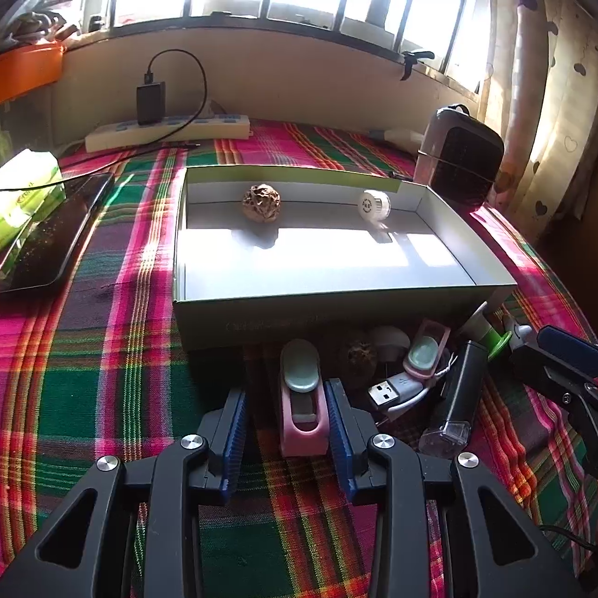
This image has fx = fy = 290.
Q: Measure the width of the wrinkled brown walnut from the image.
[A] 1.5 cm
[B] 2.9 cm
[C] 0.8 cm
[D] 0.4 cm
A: B
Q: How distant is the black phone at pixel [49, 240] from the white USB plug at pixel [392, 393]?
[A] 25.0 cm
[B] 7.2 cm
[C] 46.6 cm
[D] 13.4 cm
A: A
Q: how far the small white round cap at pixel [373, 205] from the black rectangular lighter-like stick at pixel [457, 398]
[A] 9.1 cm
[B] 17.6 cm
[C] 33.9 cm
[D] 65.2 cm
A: B
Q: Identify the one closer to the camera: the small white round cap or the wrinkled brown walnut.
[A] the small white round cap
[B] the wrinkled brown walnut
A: B
